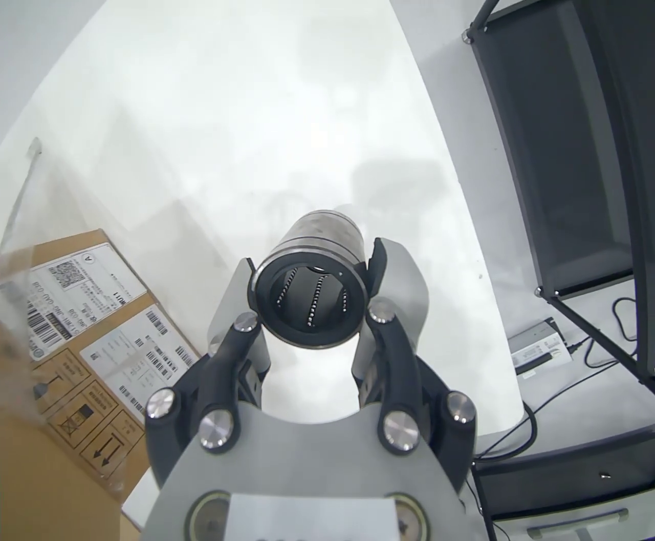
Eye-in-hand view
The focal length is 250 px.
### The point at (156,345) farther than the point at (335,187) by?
5.5cm.

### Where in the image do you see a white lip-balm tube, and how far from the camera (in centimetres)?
I don't see any white lip-balm tube in this image.

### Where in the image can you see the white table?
(256,128)

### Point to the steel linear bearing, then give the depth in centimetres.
(317,256), 9.4cm

